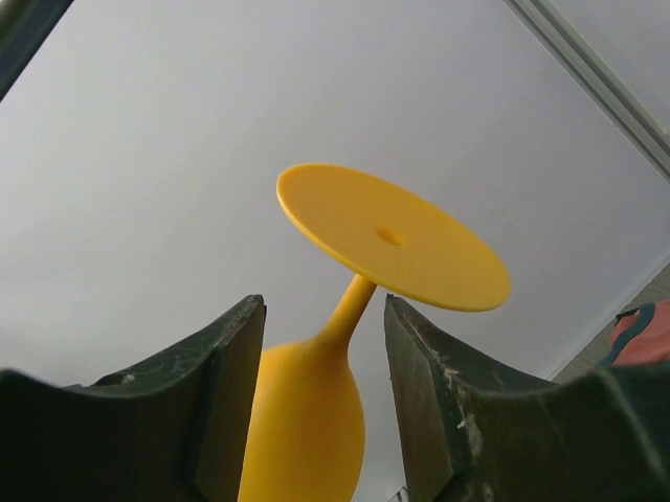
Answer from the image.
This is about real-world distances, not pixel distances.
The vector from point (530,357) to point (129,127) has a length of 77.1 cm.
The camera is separated from point (249,158) by 64.2 cm.
Point (437,139) and point (585,94) are 24.4 cm apart.
The range from the camera to point (585,94) is 64.0 cm.
Looking through the camera, point (369,115) is about 63.6 cm away.
The depth at point (129,127) is 62.7 cm.
Going straight from point (369,115) to point (249,158) covers 19.7 cm.
